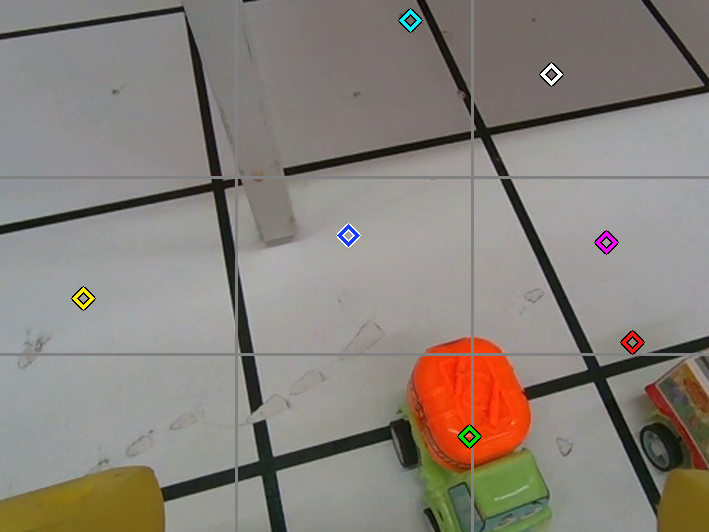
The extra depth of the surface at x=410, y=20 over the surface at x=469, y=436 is 125 millimetres.
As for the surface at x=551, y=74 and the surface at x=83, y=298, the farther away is the surface at x=551, y=74.
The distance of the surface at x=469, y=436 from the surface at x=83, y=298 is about 130 millimetres.
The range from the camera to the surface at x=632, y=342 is 179 millimetres.
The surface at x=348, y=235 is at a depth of 203 millimetres.
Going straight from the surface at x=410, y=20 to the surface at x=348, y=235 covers 114 millimetres.
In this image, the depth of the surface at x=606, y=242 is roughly 198 millimetres.
